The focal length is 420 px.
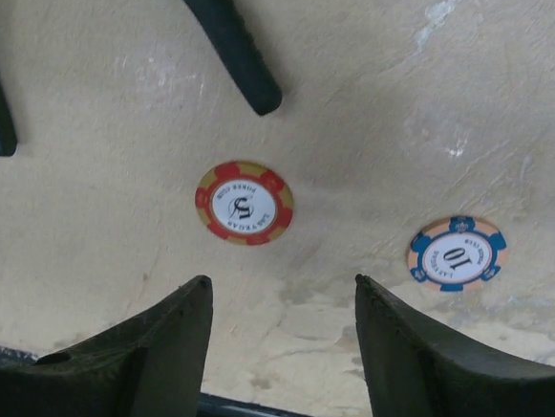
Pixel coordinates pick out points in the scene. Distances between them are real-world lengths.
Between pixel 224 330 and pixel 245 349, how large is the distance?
0.061 ft

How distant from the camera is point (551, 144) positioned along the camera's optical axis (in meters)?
0.142

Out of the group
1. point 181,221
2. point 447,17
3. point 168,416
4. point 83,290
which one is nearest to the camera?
point 168,416

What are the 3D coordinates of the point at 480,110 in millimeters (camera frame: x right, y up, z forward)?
(68, 33, 138)

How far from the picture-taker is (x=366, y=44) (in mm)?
131

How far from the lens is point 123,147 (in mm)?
162

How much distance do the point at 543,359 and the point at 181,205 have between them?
19.5 centimetres

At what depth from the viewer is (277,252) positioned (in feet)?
0.604

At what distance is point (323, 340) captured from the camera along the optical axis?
0.711 feet

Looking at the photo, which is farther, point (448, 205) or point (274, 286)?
point (274, 286)

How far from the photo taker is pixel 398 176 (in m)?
0.156

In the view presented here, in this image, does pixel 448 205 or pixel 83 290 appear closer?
pixel 448 205

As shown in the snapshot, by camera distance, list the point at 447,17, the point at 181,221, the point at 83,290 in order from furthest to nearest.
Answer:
the point at 83,290 > the point at 181,221 > the point at 447,17

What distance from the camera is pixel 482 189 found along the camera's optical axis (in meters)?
0.155

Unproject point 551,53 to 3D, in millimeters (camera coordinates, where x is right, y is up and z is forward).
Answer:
(85, 48, 126)

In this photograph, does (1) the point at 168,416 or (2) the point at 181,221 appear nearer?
(1) the point at 168,416

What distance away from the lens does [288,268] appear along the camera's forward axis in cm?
18.9

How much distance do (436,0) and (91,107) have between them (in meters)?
0.122

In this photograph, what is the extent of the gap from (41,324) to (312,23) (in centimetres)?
21.8

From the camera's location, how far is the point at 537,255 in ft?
0.557

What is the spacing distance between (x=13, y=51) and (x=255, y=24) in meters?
0.085

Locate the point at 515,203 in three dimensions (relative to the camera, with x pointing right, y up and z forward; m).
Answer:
(0.092, 0.002, 0.157)

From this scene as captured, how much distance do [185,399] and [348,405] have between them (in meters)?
0.170
